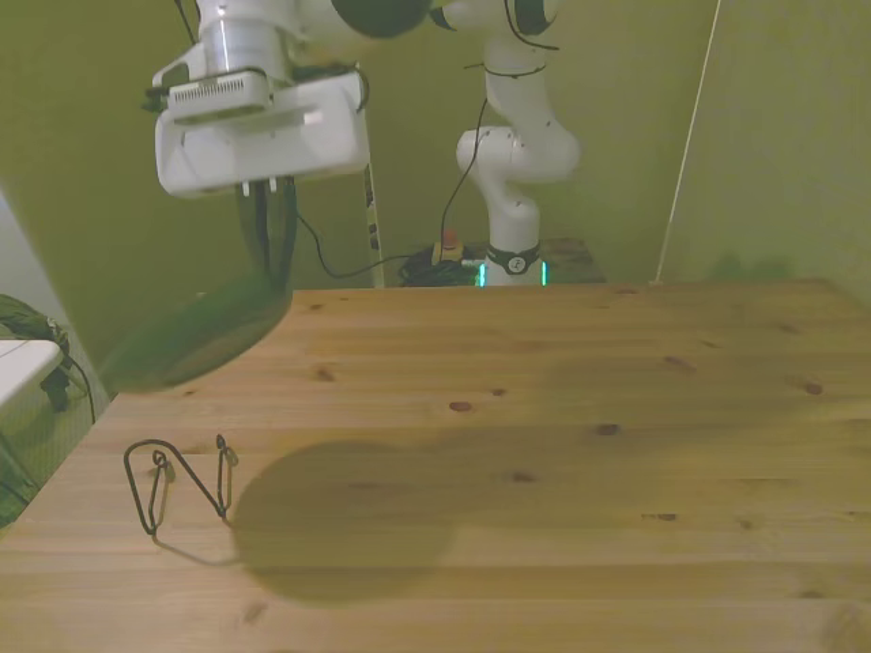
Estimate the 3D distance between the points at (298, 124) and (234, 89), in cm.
6.3
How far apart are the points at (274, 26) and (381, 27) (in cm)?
9.6
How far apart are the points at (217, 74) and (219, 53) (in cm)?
1.6
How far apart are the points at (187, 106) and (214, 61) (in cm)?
5.2
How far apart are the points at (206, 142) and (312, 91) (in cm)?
11.1
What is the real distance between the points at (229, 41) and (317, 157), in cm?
11.7
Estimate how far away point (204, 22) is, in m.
0.45
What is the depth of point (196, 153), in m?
0.48
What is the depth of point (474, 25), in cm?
82.6
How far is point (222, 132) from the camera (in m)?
0.48
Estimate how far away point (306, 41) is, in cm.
52.0
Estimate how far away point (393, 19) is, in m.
0.48
